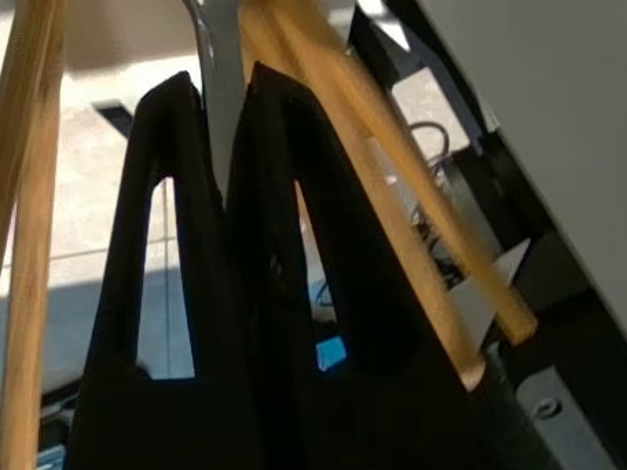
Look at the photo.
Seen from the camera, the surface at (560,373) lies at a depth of 377 millimeters.
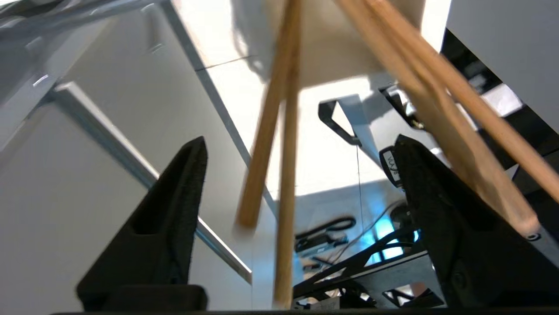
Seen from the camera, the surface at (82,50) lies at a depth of 355 millimeters.
